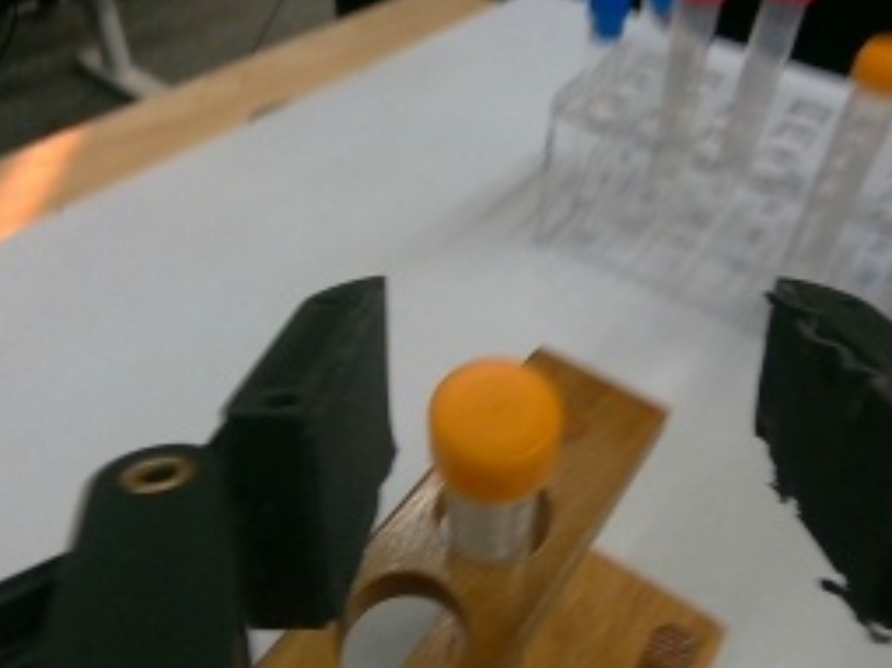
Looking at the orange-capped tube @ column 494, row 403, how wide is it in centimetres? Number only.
1.9
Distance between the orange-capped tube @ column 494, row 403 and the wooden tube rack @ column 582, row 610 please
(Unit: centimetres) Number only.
11.6
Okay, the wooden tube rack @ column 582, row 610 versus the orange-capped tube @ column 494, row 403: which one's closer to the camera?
orange-capped tube
